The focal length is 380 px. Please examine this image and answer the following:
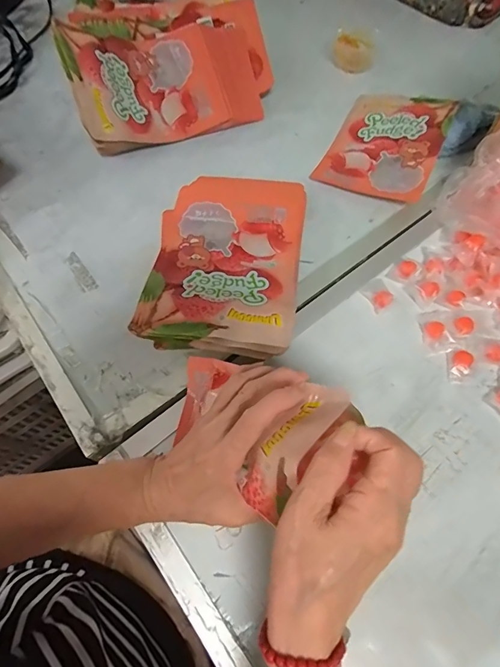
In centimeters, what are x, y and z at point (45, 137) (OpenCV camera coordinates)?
(-34.5, -33.1, 65.1)

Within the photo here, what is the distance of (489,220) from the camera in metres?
0.473

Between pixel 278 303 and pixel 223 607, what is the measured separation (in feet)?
0.975

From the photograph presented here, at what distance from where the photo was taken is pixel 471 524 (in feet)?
1.216

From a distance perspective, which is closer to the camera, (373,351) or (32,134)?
(373,351)

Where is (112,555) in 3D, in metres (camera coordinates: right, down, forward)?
(-0.160, 0.259, 0.449)

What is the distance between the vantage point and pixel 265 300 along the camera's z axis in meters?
0.433

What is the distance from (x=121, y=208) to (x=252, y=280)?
0.245 meters

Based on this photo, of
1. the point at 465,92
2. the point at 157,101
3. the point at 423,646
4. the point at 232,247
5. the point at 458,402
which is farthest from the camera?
the point at 465,92

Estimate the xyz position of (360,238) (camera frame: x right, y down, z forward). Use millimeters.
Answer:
(151, -129, 524)

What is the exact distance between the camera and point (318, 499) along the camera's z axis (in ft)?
0.685

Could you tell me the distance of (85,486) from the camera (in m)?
0.289

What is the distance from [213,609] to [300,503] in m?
0.215

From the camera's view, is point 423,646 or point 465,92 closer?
point 423,646

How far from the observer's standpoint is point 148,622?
0.468m

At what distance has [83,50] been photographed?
1.722ft

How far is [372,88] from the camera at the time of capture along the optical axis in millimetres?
659

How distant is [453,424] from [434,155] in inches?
14.86

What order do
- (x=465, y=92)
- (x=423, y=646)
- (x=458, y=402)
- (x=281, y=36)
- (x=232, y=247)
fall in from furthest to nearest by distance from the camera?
(x=281, y=36) > (x=465, y=92) > (x=232, y=247) > (x=458, y=402) > (x=423, y=646)

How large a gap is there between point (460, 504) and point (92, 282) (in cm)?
49.5

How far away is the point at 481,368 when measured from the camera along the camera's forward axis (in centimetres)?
43.6

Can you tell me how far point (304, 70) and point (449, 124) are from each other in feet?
0.930

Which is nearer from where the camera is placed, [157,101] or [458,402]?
[458,402]
